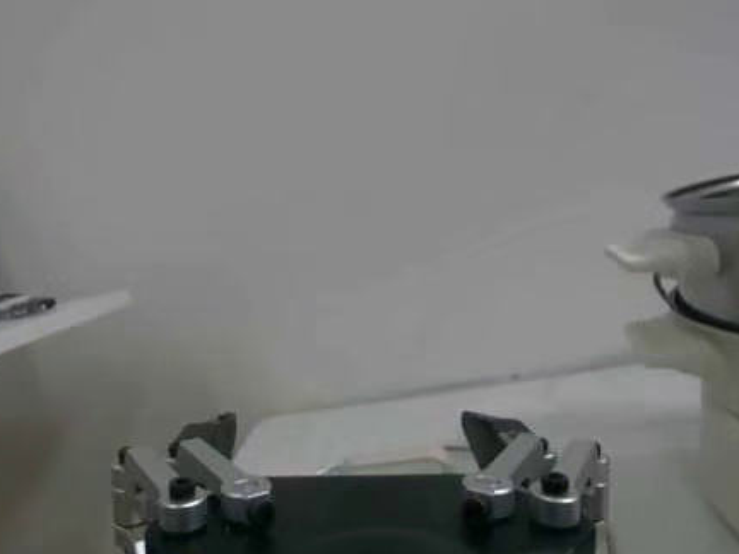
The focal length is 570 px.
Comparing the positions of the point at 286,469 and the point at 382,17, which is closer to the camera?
the point at 286,469

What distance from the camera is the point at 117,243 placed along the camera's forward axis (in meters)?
0.759

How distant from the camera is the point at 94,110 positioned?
736 mm

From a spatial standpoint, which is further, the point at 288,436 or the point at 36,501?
the point at 36,501

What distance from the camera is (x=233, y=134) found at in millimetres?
725

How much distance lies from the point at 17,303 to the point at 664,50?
774 mm

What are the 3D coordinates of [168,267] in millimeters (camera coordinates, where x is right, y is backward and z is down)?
(-278, -758, -13)

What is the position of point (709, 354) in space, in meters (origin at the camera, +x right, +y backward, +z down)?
(0.190, -0.333, 0.044)

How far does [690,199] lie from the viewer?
0.333 meters

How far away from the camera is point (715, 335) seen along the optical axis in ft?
1.078

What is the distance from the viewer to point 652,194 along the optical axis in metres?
0.696

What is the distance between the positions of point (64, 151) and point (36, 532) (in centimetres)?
59.9

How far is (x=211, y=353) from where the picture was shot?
771mm

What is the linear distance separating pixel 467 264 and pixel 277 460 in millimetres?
332

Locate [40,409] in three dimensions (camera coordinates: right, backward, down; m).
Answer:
(-0.501, -0.806, 0.201)

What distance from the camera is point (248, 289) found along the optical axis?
2.471 ft

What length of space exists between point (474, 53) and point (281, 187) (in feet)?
0.928

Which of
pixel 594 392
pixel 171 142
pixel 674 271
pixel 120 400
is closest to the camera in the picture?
pixel 674 271

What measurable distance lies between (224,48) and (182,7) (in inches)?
3.02

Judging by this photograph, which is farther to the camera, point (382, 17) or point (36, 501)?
point (36, 501)

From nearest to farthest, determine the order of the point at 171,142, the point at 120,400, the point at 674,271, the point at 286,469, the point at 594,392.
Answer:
the point at 674,271 → the point at 286,469 → the point at 594,392 → the point at 171,142 → the point at 120,400

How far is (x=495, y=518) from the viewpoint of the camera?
153 mm

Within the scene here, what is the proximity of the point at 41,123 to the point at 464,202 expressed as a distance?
22.92 inches
